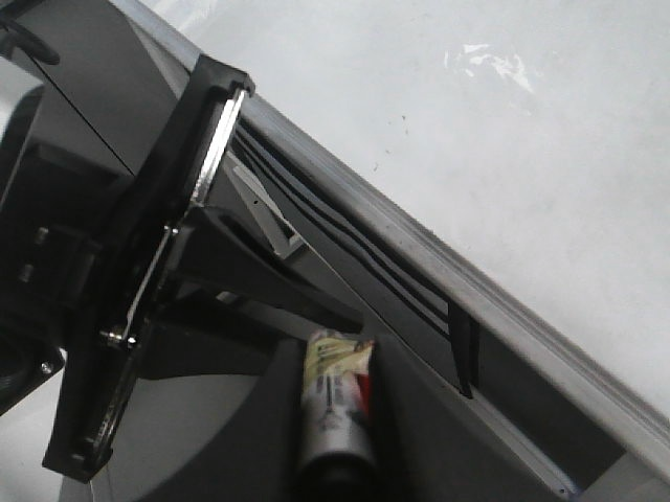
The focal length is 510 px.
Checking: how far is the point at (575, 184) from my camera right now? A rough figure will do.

About 202 mm

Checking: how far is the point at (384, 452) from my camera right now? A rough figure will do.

About 80 mm

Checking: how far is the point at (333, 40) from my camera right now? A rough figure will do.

About 289 mm

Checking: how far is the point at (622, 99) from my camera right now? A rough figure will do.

About 187 mm

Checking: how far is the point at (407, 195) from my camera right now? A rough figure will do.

About 262 mm

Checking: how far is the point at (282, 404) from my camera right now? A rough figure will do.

About 84 mm

